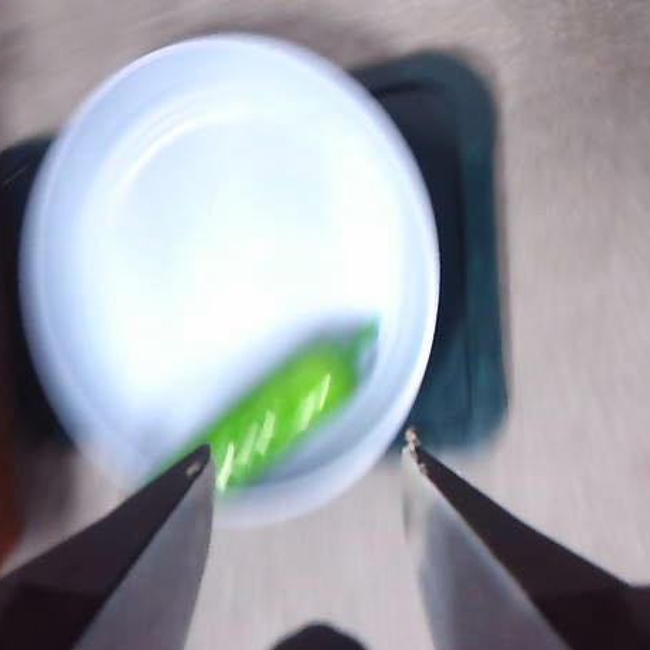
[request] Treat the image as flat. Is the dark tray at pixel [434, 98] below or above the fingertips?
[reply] Above
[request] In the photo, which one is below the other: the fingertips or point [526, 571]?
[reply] Point [526, 571]
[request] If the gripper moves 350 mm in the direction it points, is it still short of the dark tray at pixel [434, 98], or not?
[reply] No
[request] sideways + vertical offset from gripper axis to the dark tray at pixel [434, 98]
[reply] Right by 0.048 m / up by 0.069 m
